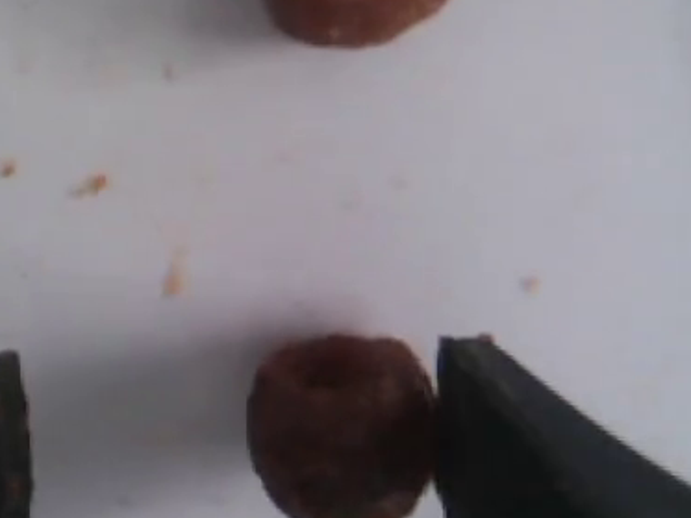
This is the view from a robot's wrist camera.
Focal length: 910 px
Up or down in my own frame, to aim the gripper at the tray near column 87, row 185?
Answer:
Up
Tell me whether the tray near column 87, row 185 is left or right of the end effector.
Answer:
left
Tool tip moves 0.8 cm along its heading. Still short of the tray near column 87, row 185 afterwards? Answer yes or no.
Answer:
Yes
